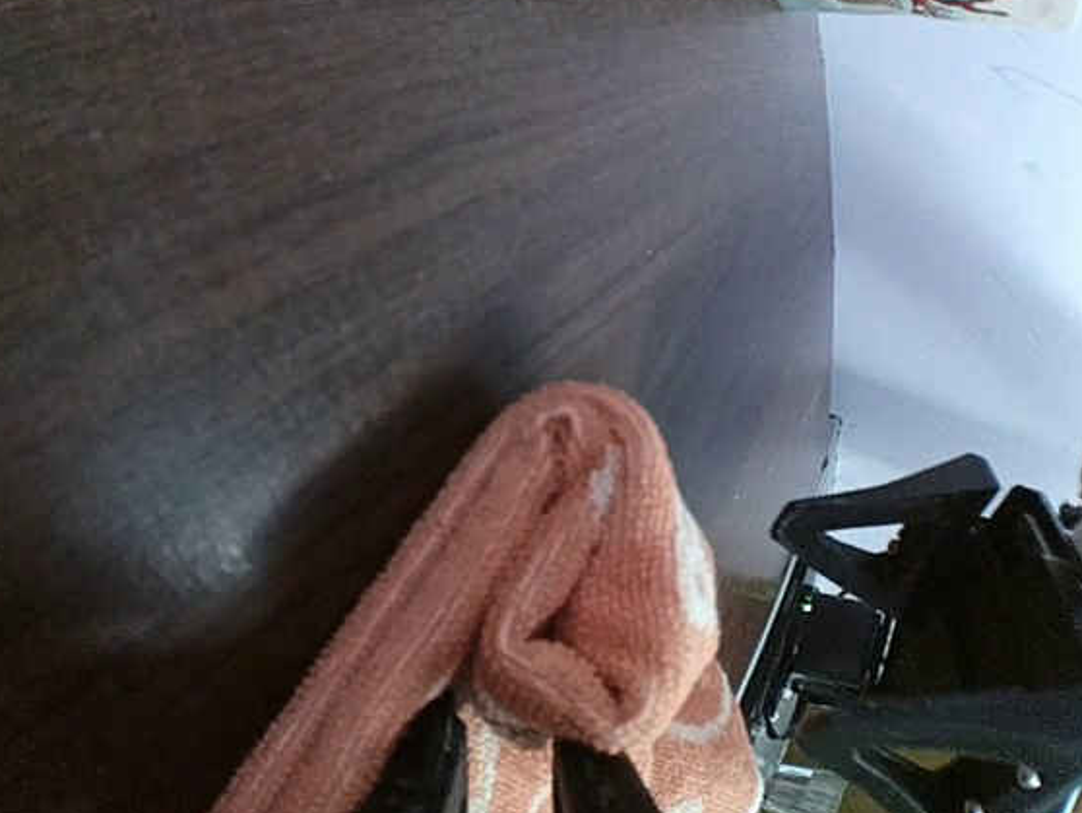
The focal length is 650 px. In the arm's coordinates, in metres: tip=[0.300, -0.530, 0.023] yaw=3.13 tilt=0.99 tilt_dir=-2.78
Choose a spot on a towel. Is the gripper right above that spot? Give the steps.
Towel: at (547, 592)
Going straight down, the gripper lands at: (508, 716)
Error right in the image: about -0.002 m
Error up in the image: about 0.025 m
Image right, in the arm's axes = (cos(yaw), sin(yaw)) = (cos(3.13), sin(3.13)) = (-1.000, 0.012)
Image up, in the arm's axes = (-sin(yaw), cos(yaw)) = (-0.012, -1.000)
Move = error right * image right + error up * image up = -0.002 * (-1.000, 0.012) + 0.025 * (-0.012, -1.000) = (0.002, -0.025) m
New position = tip + move = (0.300, -0.530) + (0.002, -0.025) = (0.302, -0.555) m
Distance to move = sqrt(0.002^2 + (-0.025)^2) = 0.025 m
Lined up (within 0.02 m)? 0.025 >= 0.02, so no
